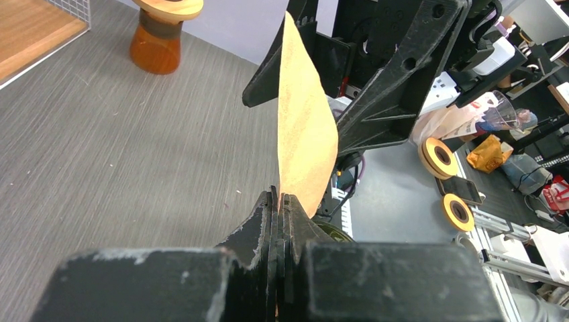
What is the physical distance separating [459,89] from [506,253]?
0.54m

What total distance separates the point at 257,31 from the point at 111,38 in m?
0.31

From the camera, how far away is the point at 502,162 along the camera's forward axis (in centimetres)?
278.6

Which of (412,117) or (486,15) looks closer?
(412,117)

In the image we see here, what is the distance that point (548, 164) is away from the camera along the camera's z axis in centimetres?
317.5

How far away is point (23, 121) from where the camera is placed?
0.39m

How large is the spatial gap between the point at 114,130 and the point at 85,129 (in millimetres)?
38

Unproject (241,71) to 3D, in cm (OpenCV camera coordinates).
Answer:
(-9.8, -20.8, 66.6)

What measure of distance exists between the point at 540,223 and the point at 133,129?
3.83 m

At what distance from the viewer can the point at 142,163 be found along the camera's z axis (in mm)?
442

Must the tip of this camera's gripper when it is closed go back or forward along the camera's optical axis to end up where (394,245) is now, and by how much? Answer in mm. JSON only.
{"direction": "back", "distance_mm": 116}

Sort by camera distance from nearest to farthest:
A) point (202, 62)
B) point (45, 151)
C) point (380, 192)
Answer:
point (45, 151) < point (202, 62) < point (380, 192)

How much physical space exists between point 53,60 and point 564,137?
14.596 feet

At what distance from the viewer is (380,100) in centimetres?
19.4

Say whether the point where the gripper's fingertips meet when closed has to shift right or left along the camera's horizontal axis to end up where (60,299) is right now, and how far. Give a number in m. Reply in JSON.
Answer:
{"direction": "left", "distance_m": 0.020}

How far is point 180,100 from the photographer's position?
1.768ft

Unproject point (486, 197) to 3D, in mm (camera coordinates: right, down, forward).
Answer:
(1862, 330, 2643)

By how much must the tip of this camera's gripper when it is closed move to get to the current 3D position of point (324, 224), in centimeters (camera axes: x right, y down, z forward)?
(7.6, 9.5, 37.7)

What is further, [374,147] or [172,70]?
[172,70]

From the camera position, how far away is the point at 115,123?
0.46 metres

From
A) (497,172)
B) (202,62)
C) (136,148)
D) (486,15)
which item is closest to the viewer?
(486,15)

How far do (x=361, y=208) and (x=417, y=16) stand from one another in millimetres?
478

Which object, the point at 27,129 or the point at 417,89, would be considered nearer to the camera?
the point at 417,89

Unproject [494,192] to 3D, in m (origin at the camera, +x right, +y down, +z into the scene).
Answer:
(2.024, 0.301, 2.771)

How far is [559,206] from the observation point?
3.17 meters

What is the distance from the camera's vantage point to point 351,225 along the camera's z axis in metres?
0.57

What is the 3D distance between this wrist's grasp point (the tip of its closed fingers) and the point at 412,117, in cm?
12.5
